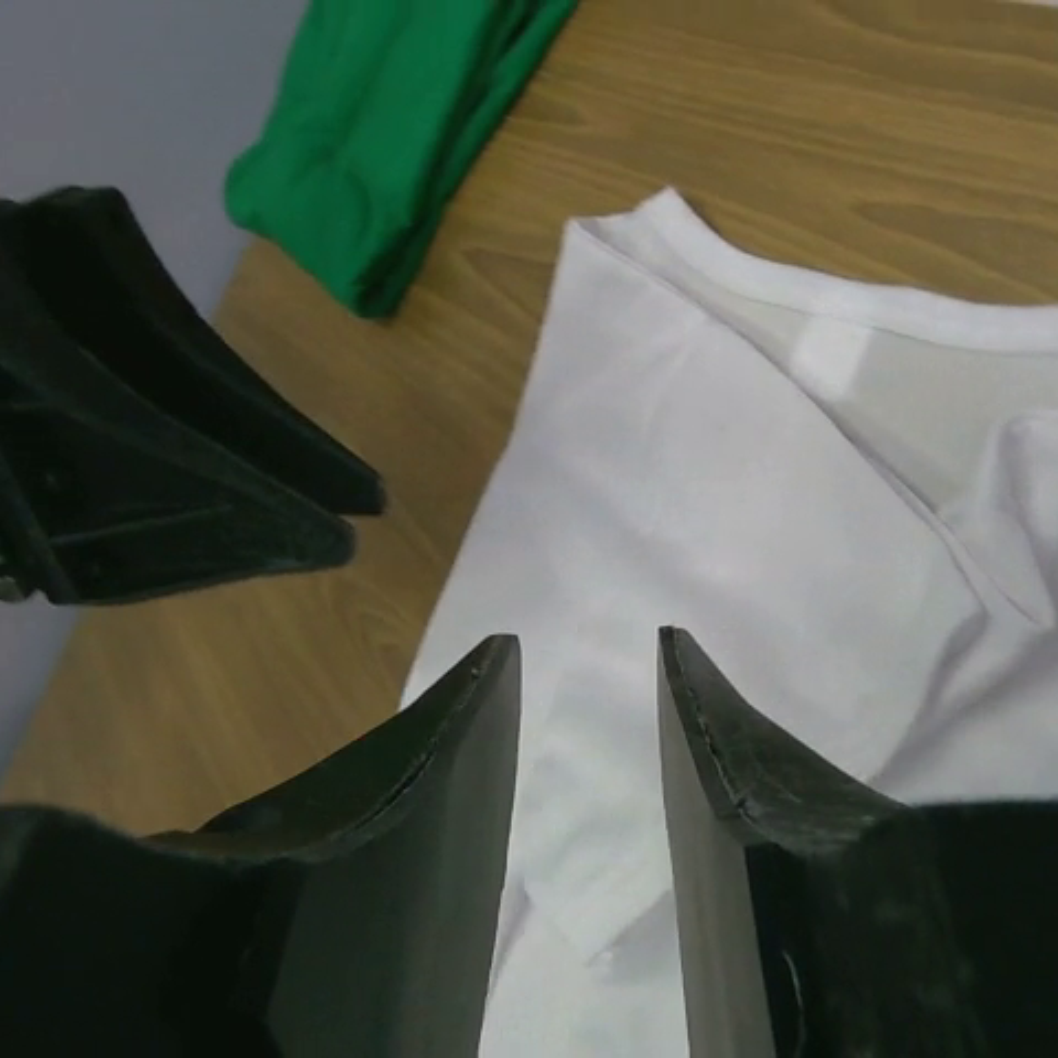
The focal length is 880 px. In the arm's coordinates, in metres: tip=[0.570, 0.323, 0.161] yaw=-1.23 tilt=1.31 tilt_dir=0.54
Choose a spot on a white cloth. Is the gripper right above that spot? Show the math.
White cloth: at (973, 541)
Spot straight below the gripper: (866, 726)
Gap right in the picture ~ 0.037 m
Gap up in the picture ~ 0.043 m
Picture right, in the arm's axes = (cos(yaw), sin(yaw)) = (cos(-1.23), sin(-1.23)) = (0.334, -0.942)
Picture up, in the arm's axes = (-sin(yaw), cos(yaw)) = (0.942, 0.334)
Move = gap right * picture right + gap up * picture up = 0.037 * (0.334, -0.942) + 0.043 * (0.942, 0.334) = (0.053, -0.020) m
Goal = tip + move = (0.570, 0.323) + (0.053, -0.020) = (0.623, 0.303) m
Length of the move = sqrt(0.053**2 + (-0.020)**2) = 0.057 m
Lined up (within 0.02 m)? 0.057 >= 0.02, so no
